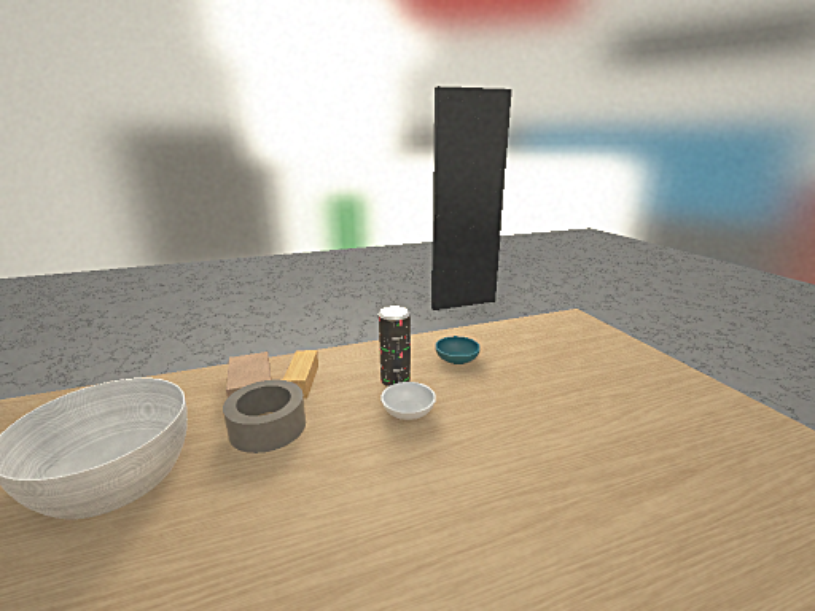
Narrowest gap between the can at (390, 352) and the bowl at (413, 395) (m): 0.026m
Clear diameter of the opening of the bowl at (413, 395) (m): 0.078m
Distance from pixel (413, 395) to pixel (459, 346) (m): 0.200m
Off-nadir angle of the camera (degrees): 68 deg
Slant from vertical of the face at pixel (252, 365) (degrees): 90 deg
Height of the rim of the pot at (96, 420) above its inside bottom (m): 0.074m
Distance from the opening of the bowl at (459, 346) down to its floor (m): 0.025m
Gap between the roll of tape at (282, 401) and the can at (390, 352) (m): 0.143m
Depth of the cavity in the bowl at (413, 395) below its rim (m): 0.023m
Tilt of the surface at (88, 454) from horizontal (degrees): 2 deg
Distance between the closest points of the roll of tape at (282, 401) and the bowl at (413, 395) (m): 0.115m
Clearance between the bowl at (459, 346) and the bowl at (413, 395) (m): 0.112m
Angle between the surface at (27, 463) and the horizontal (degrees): 70 deg
